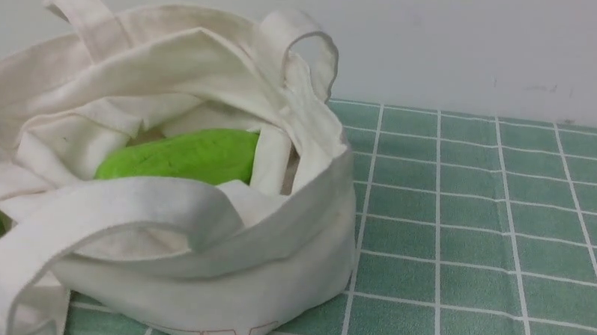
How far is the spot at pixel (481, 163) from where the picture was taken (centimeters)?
About 53.3 cm
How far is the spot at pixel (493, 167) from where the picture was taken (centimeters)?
About 53.0 cm
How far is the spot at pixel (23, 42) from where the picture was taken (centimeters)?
About 60.8 cm
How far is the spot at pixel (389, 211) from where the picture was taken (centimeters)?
About 46.4 cm
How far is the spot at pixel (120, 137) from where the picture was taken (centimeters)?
About 41.7 cm
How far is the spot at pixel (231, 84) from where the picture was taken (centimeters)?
About 45.9 cm
